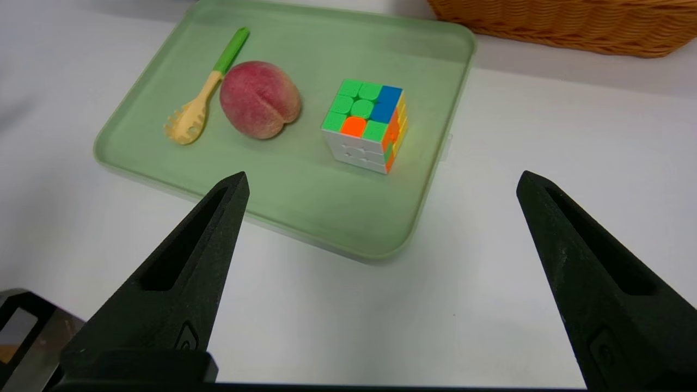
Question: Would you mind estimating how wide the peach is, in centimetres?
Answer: Around 6.9 cm across.

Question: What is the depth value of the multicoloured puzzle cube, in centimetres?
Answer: Estimated at 28.8 cm.

